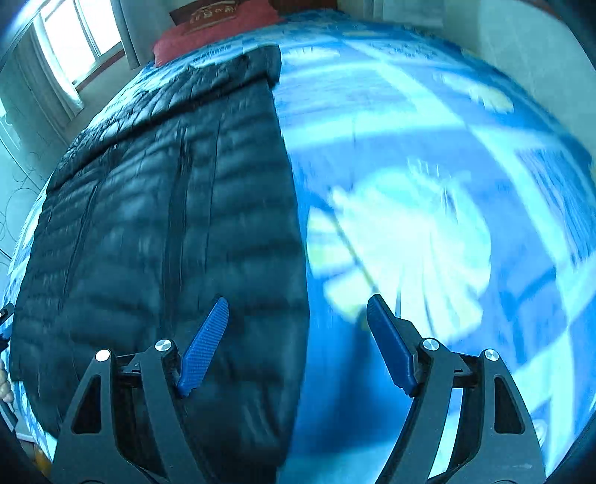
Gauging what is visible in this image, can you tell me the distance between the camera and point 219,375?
0.103m

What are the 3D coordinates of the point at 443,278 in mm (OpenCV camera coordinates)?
(85, 21, 114)

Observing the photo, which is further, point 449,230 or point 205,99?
point 205,99

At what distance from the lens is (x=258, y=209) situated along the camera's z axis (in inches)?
5.92

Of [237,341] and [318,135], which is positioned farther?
[318,135]

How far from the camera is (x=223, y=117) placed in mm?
222

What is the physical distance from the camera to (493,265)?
0.110 m

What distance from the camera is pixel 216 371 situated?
10.4 cm

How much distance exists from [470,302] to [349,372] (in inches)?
3.19

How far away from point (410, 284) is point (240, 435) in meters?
0.123

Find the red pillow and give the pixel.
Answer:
(216, 29)

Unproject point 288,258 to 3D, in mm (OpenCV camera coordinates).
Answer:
(-6, 10, 131)

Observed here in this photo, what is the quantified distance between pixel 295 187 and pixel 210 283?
9.1 cm

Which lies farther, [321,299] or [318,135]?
[318,135]

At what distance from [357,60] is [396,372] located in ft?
1.452

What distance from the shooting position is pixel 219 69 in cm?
28.0

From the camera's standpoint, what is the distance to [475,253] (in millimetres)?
117

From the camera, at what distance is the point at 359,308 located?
11.5cm
